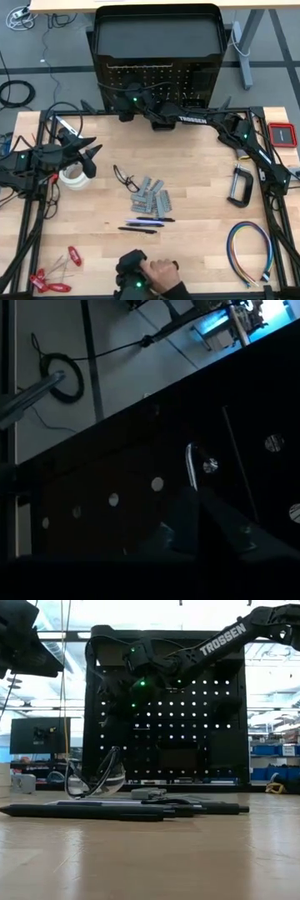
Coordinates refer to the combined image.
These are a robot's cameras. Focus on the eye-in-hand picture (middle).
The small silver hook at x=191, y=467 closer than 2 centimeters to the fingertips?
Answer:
Nope
